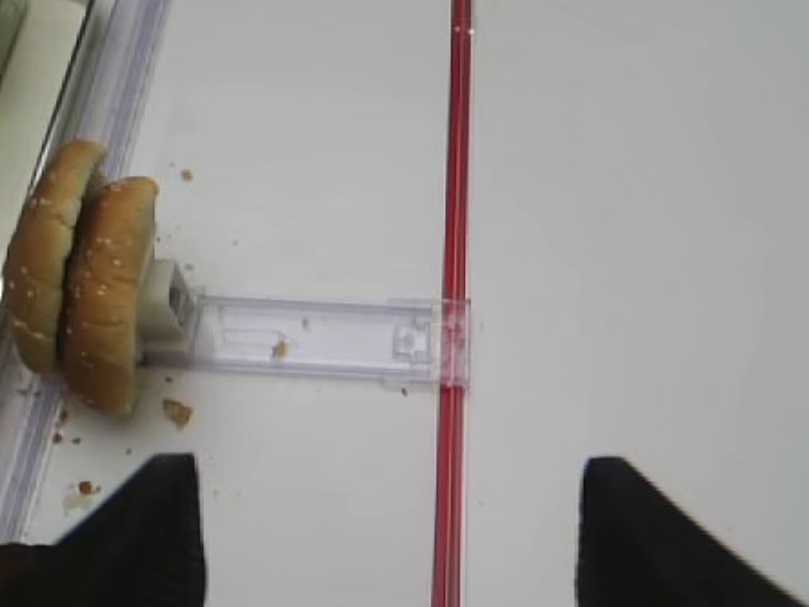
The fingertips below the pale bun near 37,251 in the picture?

Yes.

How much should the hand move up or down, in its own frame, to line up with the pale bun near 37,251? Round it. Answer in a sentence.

It's 1 inch down in the gripper's frame.

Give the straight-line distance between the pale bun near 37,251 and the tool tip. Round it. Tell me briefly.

approx 9 inches

